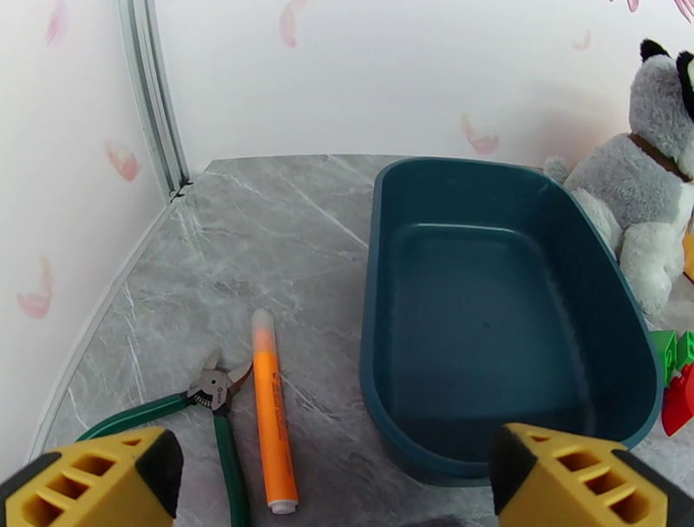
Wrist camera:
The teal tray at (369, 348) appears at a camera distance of 15.1cm.
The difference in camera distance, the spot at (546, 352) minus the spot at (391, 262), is -6.7cm.
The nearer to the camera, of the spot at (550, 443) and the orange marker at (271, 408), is the spot at (550, 443).
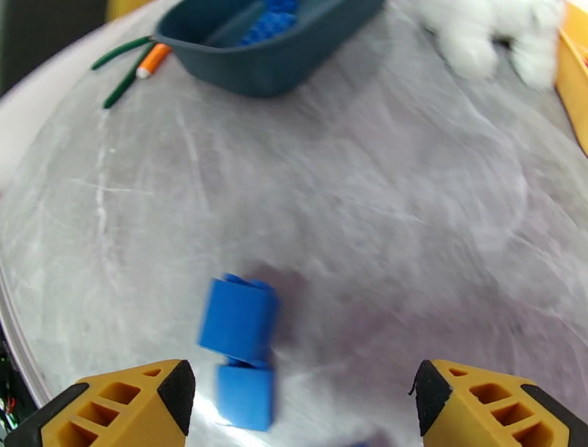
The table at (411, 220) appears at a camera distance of 18.5cm.
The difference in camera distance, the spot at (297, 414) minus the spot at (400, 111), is -5.7cm.
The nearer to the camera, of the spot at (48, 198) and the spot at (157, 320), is the spot at (157, 320).
